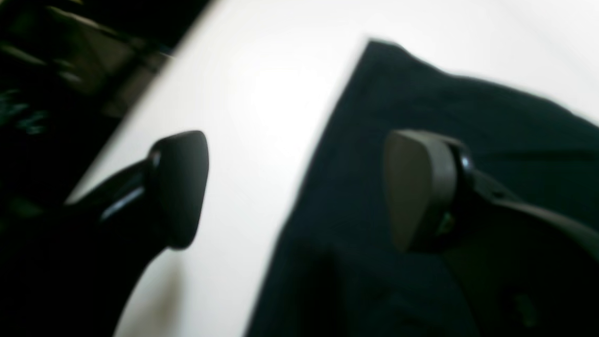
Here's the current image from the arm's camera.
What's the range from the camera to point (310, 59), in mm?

286 millimetres

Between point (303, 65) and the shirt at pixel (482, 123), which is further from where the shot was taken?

point (303, 65)

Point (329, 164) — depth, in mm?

238 millimetres

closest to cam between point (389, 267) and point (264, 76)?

point (389, 267)

